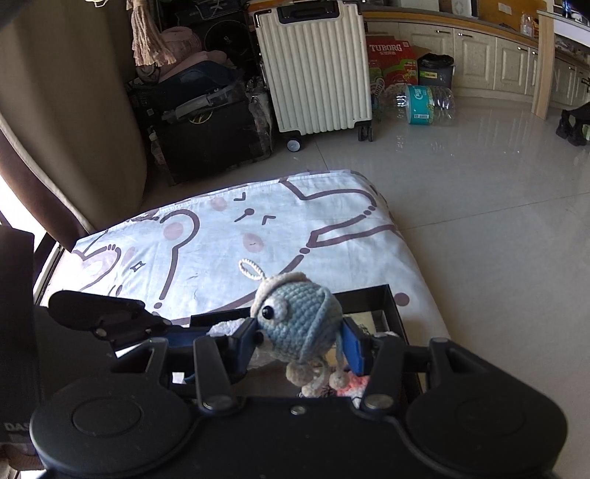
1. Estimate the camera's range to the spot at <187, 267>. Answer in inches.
About 15.8 inches.
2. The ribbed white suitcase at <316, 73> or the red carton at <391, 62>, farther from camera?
The red carton.
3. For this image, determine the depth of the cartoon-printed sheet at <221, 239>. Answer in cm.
About 43.3 centimeters.
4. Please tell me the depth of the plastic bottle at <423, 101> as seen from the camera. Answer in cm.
About 87.3 centimeters.
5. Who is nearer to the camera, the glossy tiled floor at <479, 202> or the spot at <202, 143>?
The glossy tiled floor at <479, 202>.
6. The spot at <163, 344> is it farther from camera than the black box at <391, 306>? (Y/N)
N.
